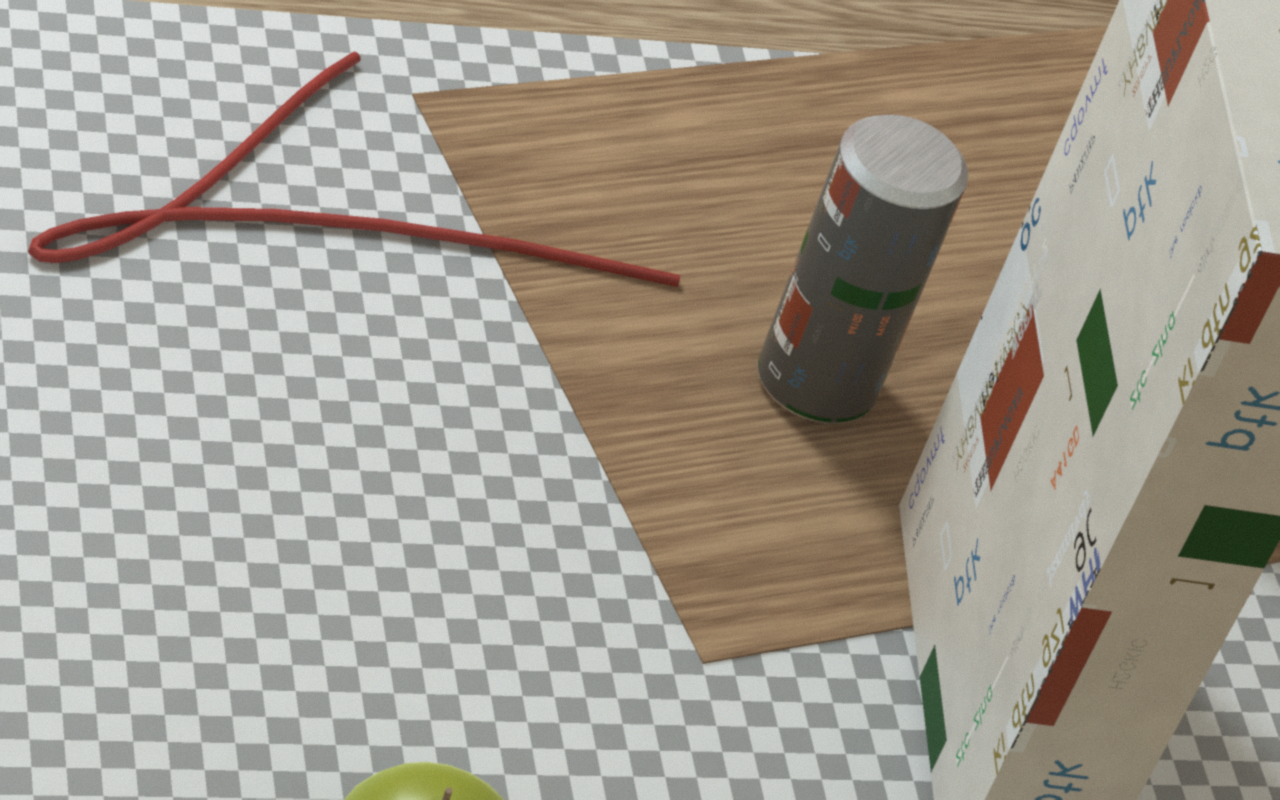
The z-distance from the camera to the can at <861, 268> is 1.46 meters.
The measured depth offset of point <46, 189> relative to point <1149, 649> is 0.24 meters.
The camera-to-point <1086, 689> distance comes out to 1.29 meters.
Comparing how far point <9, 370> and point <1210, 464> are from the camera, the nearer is point <1210, 464>.
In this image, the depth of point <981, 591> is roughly 1.37 meters.
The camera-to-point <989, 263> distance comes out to 1.62 meters.
